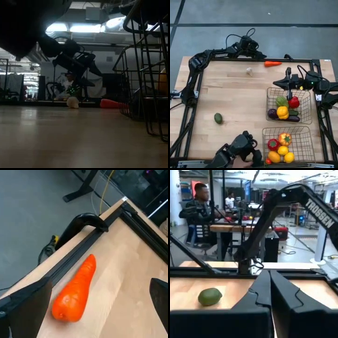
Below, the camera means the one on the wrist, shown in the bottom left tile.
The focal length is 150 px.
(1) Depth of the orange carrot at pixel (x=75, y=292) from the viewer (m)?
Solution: 0.199 m
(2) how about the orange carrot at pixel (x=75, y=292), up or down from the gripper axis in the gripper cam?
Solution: Down
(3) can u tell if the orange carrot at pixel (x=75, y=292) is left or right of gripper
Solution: Left
